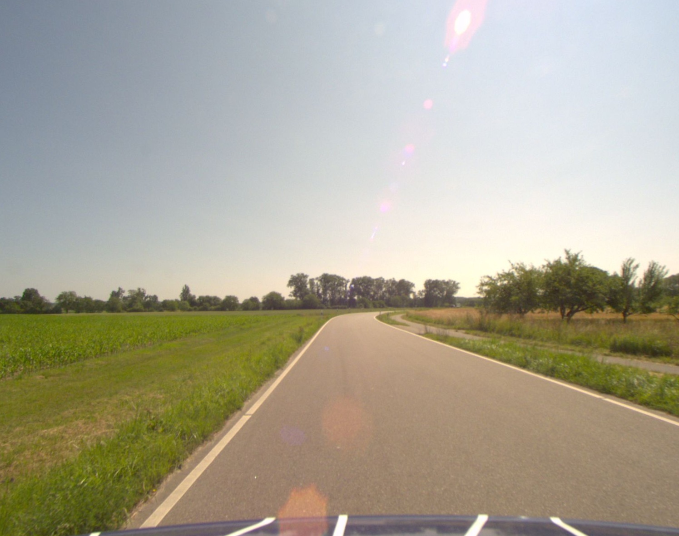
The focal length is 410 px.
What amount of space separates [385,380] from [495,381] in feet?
7.82

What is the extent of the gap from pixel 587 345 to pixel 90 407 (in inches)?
698

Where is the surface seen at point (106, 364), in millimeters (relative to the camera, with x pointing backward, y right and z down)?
(-16615, -9443, 3949)

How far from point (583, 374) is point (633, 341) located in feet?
28.8

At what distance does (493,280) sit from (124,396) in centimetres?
3102

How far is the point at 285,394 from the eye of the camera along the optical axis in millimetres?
7844

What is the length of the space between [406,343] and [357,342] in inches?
86.6

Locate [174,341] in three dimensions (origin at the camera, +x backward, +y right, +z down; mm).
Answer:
(-26333, -10536, 4729)

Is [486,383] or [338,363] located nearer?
[486,383]

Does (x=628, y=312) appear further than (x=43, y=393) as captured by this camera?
Yes

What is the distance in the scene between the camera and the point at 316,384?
344 inches

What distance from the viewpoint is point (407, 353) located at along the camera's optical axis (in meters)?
14.2

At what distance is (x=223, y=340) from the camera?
28.3m

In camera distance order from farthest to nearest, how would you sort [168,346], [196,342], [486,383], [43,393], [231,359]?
1. [196,342]
2. [168,346]
3. [231,359]
4. [43,393]
5. [486,383]

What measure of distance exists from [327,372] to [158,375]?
767 centimetres

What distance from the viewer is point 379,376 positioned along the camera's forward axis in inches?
369

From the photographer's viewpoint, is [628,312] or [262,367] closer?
[262,367]

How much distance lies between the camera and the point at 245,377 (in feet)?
27.8

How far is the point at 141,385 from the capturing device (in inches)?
499

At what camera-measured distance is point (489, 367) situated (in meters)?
10.9

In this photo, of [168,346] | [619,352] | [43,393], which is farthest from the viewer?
[168,346]

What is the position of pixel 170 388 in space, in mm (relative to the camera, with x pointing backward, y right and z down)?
(-12488, -5178, 3722)

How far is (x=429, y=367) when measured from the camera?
35.5 feet
